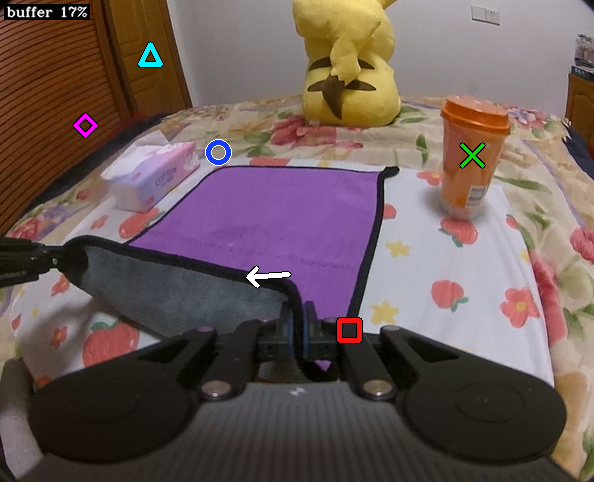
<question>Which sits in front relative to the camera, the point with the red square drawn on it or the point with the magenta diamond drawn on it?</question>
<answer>The point with the red square drawn on it</answer>
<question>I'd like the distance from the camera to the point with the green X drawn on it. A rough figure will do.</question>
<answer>229 mm</answer>
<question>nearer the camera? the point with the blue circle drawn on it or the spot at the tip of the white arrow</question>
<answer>The spot at the tip of the white arrow</answer>
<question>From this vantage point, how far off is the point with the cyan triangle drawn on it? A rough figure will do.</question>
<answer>1243 mm</answer>
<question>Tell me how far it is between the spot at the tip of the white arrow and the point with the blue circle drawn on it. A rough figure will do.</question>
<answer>514 mm</answer>
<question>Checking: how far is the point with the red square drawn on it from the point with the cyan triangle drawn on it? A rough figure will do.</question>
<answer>1940 mm</answer>
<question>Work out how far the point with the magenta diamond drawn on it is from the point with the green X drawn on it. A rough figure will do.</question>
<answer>1014 mm</answer>
